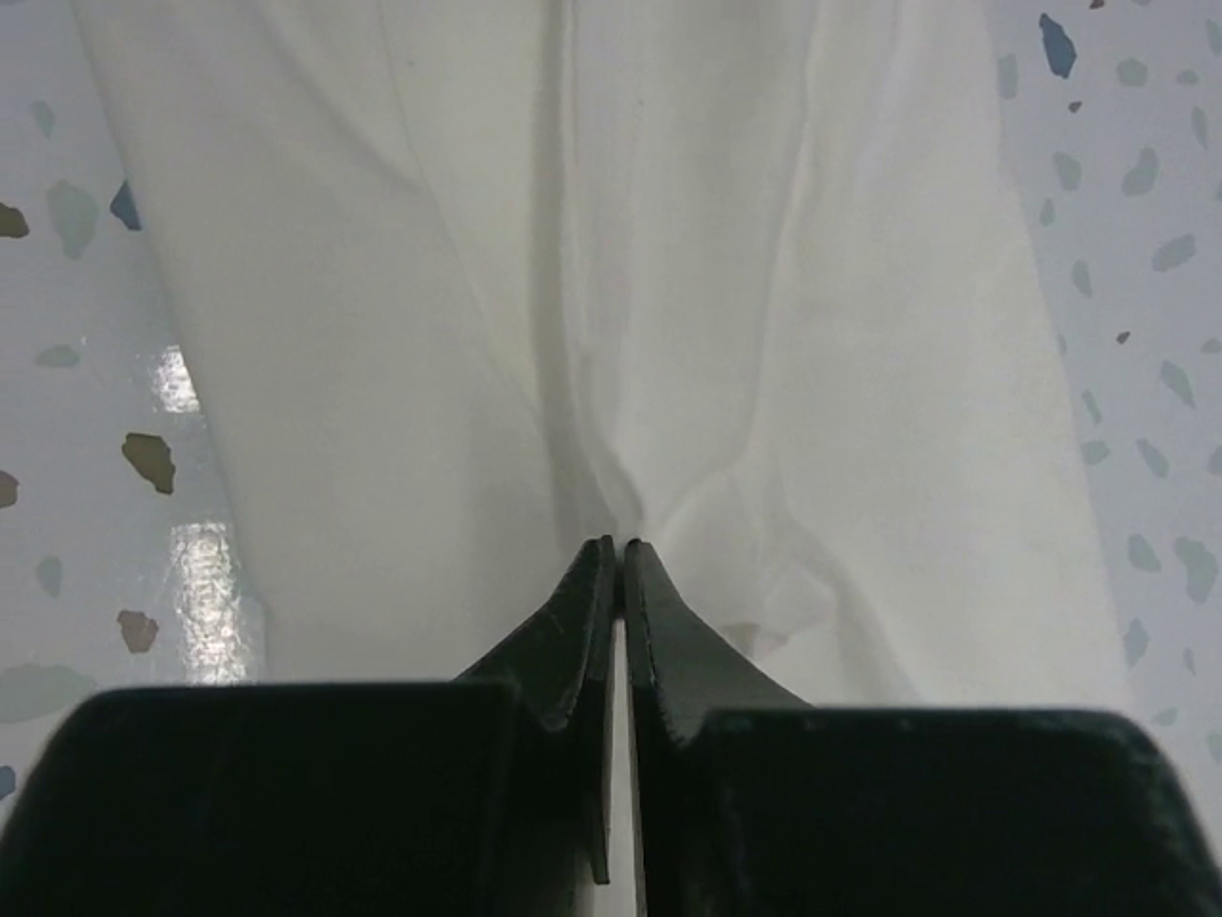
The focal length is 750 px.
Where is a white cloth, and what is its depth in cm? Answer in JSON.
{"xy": [537, 276], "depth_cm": 18.4}
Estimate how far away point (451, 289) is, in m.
0.182
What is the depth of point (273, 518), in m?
0.174
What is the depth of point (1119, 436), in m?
0.231
